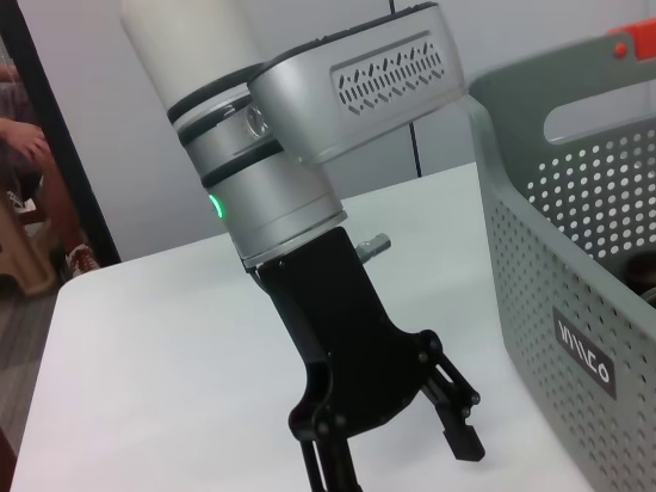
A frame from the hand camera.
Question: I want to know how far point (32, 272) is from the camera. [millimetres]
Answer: Close to 2396 mm.

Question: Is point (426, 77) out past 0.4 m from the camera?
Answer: No

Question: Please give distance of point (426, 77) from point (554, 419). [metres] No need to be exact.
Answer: Around 0.22 m.

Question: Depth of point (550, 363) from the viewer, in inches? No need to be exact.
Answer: 15 in or so.

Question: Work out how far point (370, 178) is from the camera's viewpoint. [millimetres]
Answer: Somewhere near 935 mm.

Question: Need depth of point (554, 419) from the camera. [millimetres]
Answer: Point (554, 419) sits about 417 mm away.

